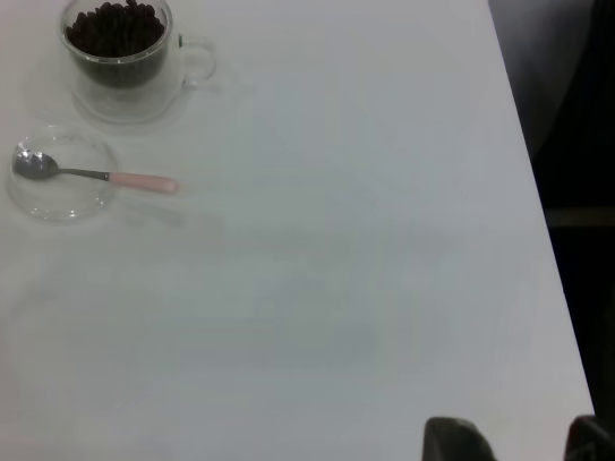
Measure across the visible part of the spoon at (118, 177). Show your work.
Actual size: about 13.3 cm
Edge pixels: (13, 162), (178, 186)
Size in pixels = sqrt((178 - 13)^2 + (186 - 162)^2) = 167 px
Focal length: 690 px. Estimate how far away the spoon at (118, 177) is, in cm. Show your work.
Depth = focal length * actual size / size in pixels = 690 * 13.3 / 167 = 55.0 cm
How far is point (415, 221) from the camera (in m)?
0.542
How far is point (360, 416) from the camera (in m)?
0.465
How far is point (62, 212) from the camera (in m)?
0.534
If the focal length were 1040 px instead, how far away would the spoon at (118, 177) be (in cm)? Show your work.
Depth = focal length * actual size / size in pixels = 1040 * 13.3 / 167 = 82.8 cm
